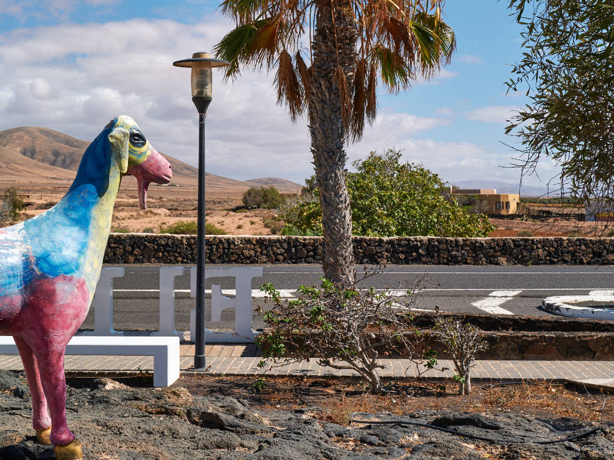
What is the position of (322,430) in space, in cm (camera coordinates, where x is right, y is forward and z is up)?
(12, 572, -151)

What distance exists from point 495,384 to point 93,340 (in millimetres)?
4144

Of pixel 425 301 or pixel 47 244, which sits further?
pixel 425 301

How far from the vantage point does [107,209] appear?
4.85 meters

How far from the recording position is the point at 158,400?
6.46 m

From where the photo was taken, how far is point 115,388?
7.06 metres

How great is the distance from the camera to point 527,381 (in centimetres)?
786

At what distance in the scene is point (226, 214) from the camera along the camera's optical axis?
52166mm

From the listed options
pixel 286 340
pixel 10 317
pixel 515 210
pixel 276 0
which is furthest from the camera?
pixel 515 210

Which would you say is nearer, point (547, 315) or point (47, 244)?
point (47, 244)

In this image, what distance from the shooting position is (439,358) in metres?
8.88

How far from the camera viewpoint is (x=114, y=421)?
5.61 metres

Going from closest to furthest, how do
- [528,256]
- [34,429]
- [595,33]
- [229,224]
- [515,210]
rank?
1. [595,33]
2. [34,429]
3. [528,256]
4. [229,224]
5. [515,210]

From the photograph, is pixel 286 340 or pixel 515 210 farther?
pixel 515 210

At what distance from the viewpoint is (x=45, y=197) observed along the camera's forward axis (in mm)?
75754

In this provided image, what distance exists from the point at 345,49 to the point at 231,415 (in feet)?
20.0

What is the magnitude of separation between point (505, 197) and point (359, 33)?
1883 inches

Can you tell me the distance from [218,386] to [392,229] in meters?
16.1

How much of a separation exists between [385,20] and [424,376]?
506cm

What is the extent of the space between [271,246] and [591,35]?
1961 centimetres

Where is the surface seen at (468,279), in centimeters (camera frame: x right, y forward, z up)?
(415, 1921, -127)

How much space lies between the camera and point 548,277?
20146 millimetres

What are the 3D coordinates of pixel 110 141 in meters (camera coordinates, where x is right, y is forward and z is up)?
(-1.23, 4.82, 0.56)
